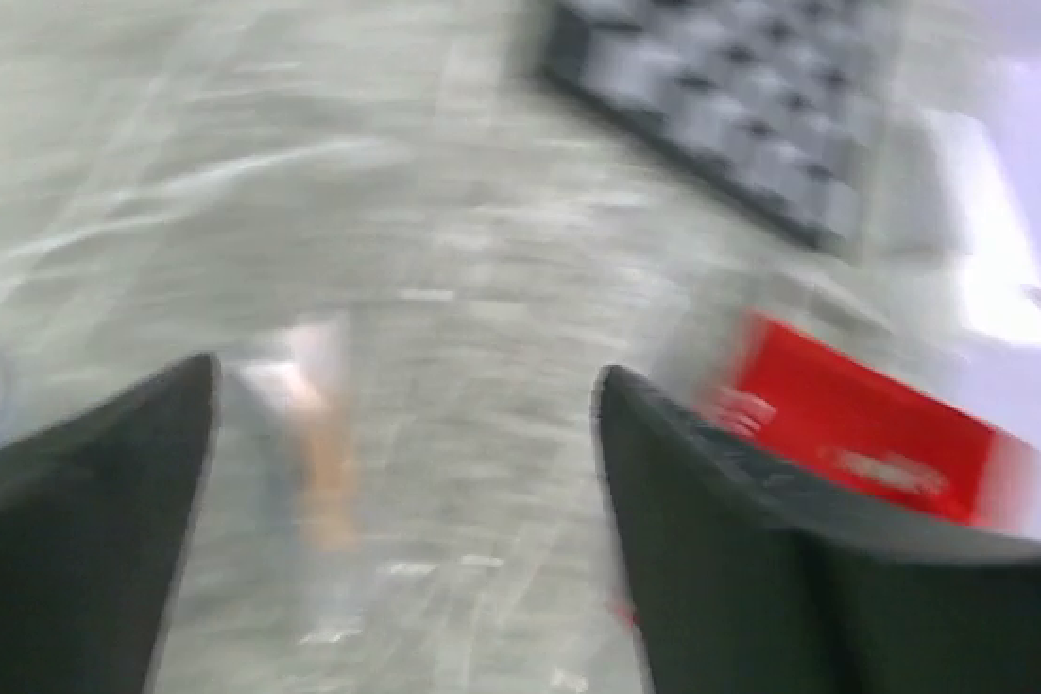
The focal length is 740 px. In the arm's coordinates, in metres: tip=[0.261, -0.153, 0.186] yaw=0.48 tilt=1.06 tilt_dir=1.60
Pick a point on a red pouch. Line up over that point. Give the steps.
Red pouch: at (849, 424)
Going straight down, the gripper lands at: (153, 338)
Offset right in the image ≈ 0.253 m
Offset up in the image ≈ -0.036 m
Image right, in the arm's axes = (cos(yaw), sin(yaw)) = (cos(0.48), sin(0.48)) = (0.887, 0.462)
Image up, in the arm's axes = (-sin(yaw), cos(yaw)) = (-0.462, 0.887)
Move = offset right * image right + offset up * image up = 0.253 * (0.887, 0.462) + (-0.036) * (-0.462, 0.887) = (0.241, 0.085) m
New position = tip + move = (0.261, -0.153) + (0.241, 0.085) = (0.502, -0.068) m
Distance to move = sqrt(0.241^2 + 0.085^2) = 0.256 m
Already lined up (within 0.02 m)? 0.256 >= 0.02, so no
